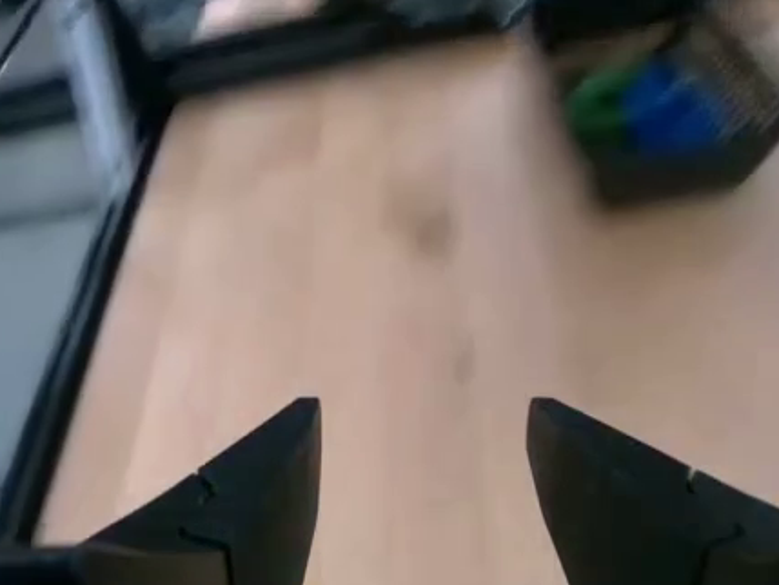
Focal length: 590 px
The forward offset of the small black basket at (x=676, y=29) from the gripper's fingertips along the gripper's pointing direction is 330 mm.
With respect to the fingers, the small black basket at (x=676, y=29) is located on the right.
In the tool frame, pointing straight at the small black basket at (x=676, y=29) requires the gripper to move up.
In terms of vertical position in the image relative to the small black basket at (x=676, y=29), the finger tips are further down.
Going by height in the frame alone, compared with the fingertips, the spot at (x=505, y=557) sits lower.
